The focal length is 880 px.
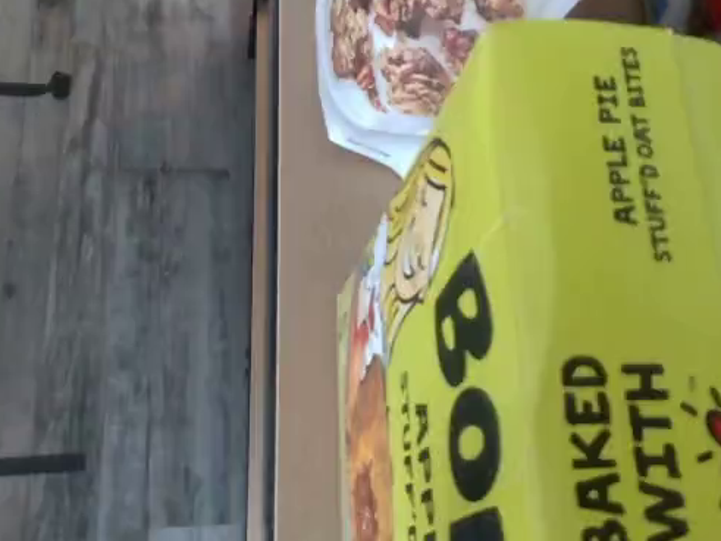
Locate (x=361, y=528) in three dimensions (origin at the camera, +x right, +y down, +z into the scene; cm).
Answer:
(0.0, 6.6, 22.6)

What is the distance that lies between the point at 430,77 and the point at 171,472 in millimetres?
789

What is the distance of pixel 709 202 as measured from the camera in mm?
147

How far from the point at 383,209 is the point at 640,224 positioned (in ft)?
0.564

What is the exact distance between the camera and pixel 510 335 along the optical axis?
138 mm

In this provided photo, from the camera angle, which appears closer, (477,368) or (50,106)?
(477,368)

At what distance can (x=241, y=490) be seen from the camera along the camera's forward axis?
96.8 centimetres

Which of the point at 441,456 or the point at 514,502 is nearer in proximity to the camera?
the point at 514,502

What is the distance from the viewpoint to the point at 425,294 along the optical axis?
17.9cm

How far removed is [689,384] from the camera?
0.440 ft

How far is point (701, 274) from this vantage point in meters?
0.141

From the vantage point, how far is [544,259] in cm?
14.0

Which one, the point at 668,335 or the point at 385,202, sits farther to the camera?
the point at 385,202

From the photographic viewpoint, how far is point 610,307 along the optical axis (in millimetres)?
138

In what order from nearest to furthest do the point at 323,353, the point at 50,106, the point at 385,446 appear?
1. the point at 385,446
2. the point at 323,353
3. the point at 50,106

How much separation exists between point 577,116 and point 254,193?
0.966 meters

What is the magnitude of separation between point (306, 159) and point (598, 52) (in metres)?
0.170

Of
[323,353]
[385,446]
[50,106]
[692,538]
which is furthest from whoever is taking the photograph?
[50,106]

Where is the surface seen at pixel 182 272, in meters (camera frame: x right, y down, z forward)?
(-0.209, 0.003, 1.049)

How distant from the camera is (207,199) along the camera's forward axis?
1088 millimetres

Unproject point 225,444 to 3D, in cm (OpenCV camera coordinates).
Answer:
(-14.9, 19.2, 98.4)

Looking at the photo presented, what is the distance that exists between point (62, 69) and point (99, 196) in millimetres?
184

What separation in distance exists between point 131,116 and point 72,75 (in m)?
0.092
